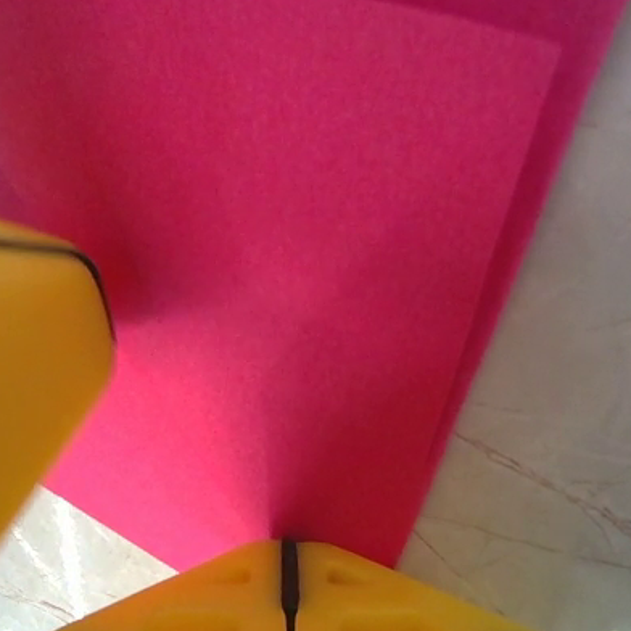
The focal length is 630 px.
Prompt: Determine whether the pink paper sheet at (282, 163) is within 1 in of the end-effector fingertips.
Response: no

